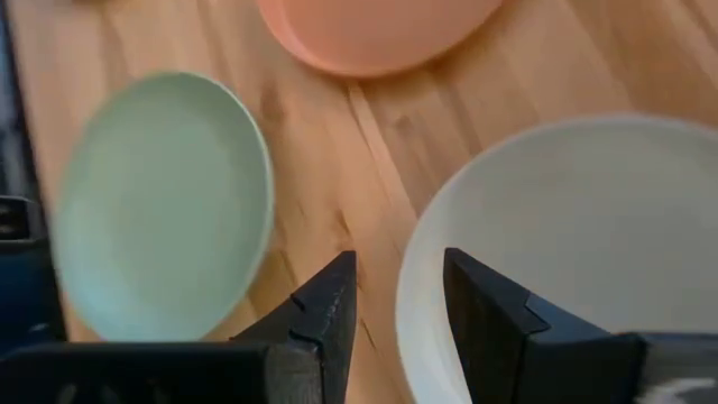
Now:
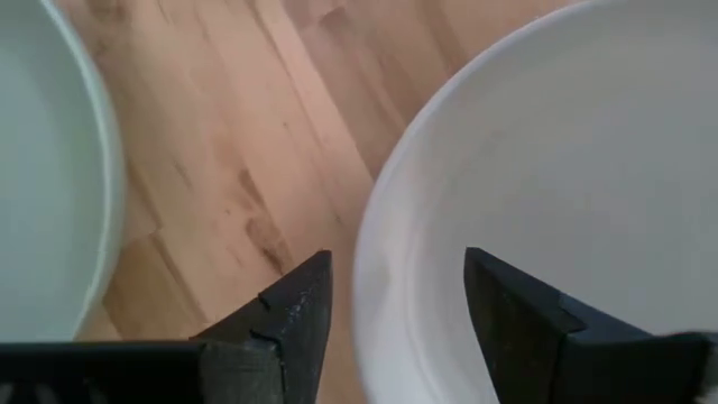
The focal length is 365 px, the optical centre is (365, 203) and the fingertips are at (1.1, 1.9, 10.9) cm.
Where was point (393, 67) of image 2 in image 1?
[435, 153]
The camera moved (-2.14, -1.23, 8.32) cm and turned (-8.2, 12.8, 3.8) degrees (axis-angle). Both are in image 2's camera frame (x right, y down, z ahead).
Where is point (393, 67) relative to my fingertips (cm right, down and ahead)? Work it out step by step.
In image 1: (435, 153)
Lens distortion: small
Corrected for the turn = (435, 153) rotated by (8.2, -12.8, -3.8) degrees = (348, 98)
Shift in x = 348 - 393 = -45 px
Pixels from centre = 348 - 365 = -17 px
Depth = (focal length * move right - pixels from centre * move ahead) / shift = (365 * (-2.14) - (-17) * 8.32) / (-45) = (-781.1 - (-141.44)) / (-45) = -639.66 / (-45) = 14.2 cm
Right of the camera = (x - centre x) * depth / focal length = (393 - 365) * 14.2 / 365 = 1.1 cm
Down from the camera = (y - centre y) * depth / focal length = (67 - 203) * 14.2 / 365 = -5.3 cm
Offset = (right, down, depth) - fingertips = (1.1, -5.3, 14.2) - (1.1, 1.9, 10.9) = (0.0, -7.2, 3.3) cm
Between the fingers? no
